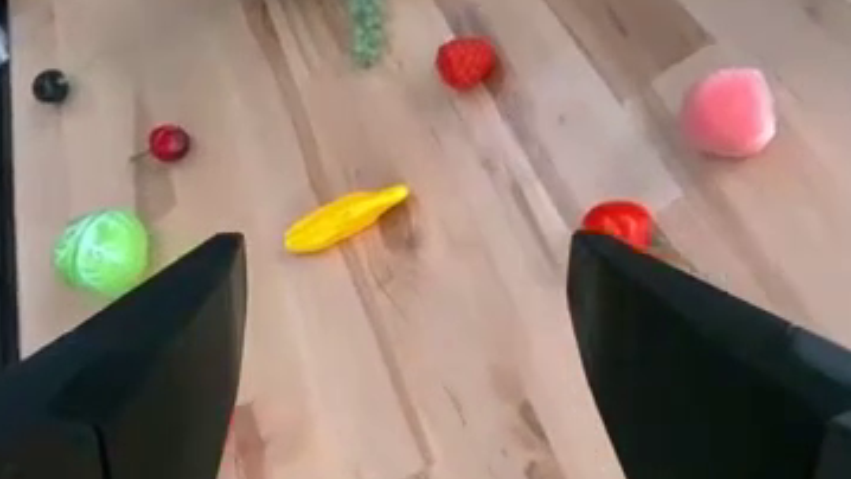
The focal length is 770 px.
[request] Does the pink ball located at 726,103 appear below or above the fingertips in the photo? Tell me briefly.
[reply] In the photo, the pink ball located at 726,103 is above the fingertips.
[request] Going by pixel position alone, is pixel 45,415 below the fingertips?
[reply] Yes.
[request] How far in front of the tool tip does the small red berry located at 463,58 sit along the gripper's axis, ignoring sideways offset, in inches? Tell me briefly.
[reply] 9.5 inches.
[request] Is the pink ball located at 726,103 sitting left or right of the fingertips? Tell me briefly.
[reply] Right.
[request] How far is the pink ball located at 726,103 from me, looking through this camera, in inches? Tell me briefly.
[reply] Maybe 10.4 inches.
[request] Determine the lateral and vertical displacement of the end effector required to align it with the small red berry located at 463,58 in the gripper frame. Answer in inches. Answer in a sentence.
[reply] The gripper should go 1.7 inches to the right and 1.4 inches down.
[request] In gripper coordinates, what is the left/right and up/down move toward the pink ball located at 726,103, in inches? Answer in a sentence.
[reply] To center the pink ball located at 726,103 on the tool axis, the gripper moves 4.7 inches to the right and 1.1 inches down.
